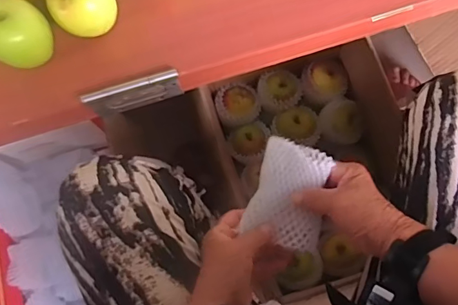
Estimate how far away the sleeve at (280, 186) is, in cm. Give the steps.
Edges: (311, 147), (279, 245)
Real size ≈ 10.4 cm
Size in pixels = √((311 − 279)² + (245 − 147)²) = 103 px
Focal length ≈ 440 px
Depth = focal length × real size / size in pixels = 440 × 10.4 / 103 = 44.4 cm
